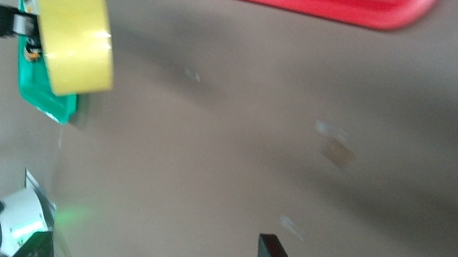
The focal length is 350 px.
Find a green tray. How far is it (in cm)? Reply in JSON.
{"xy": [34, 88], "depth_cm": 86.5}
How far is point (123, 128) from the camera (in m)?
0.642
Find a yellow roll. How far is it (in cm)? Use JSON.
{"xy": [73, 14], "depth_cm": 29.5}
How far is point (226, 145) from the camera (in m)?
0.478
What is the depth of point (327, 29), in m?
0.364
